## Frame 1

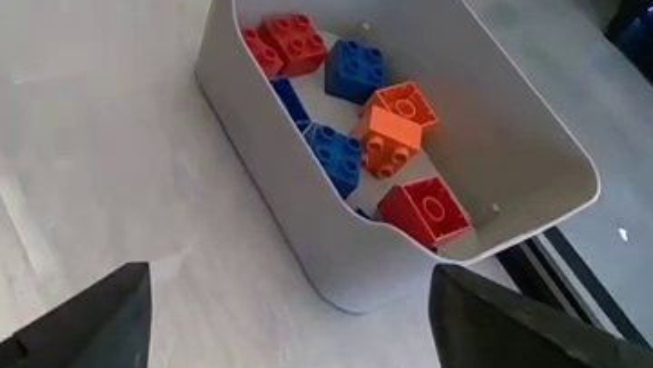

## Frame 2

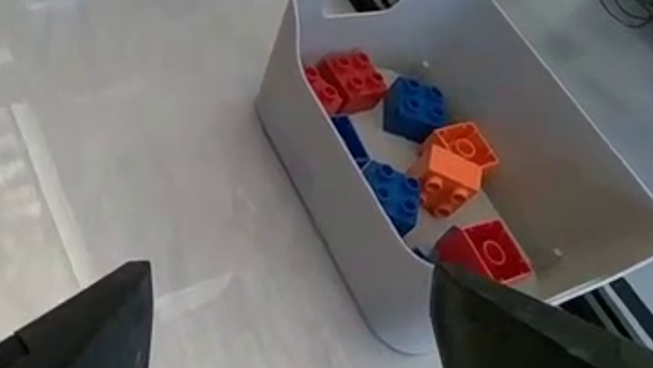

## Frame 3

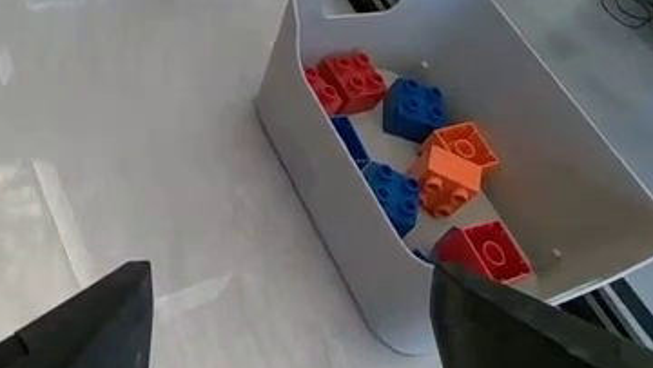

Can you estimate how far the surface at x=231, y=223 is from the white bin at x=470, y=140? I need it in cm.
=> About 16.0 centimetres.
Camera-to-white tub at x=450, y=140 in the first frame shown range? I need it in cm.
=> About 37.4 centimetres.
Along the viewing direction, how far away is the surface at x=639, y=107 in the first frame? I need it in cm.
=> About 241.1 centimetres.
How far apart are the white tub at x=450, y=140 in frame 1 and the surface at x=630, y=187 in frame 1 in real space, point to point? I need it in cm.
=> About 194.2 centimetres.
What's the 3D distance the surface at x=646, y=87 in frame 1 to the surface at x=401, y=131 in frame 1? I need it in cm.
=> About 250.8 centimetres.
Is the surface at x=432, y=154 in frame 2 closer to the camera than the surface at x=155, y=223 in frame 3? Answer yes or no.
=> No.
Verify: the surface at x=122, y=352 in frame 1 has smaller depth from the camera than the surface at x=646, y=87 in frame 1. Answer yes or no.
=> Yes.
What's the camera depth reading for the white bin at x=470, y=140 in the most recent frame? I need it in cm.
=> About 37.6 centimetres.
